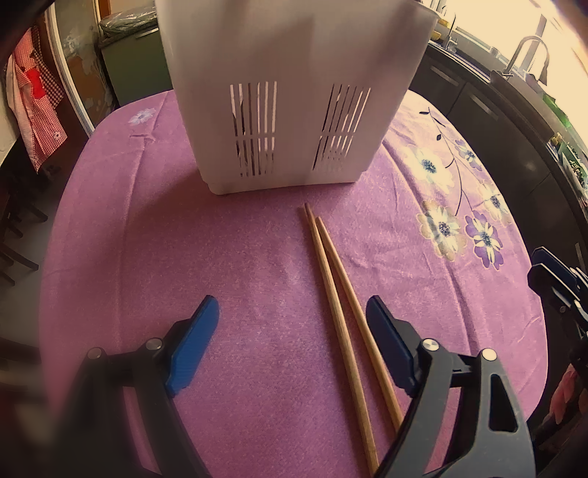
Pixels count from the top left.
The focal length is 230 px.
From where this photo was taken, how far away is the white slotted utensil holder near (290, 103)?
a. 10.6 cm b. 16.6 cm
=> a
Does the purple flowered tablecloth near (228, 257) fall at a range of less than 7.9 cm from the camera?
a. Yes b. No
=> b
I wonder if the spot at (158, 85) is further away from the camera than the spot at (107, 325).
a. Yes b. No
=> a
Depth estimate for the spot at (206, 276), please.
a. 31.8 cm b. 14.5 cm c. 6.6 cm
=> b
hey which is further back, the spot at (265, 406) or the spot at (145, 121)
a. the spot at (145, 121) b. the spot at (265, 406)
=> a
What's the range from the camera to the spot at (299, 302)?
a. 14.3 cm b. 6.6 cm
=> a
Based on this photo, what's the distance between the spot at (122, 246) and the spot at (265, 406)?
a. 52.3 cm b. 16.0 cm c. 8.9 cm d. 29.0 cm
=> b
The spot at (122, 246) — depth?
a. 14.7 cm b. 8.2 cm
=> a
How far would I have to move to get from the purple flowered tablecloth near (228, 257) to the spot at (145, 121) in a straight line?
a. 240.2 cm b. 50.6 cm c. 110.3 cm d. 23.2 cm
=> d
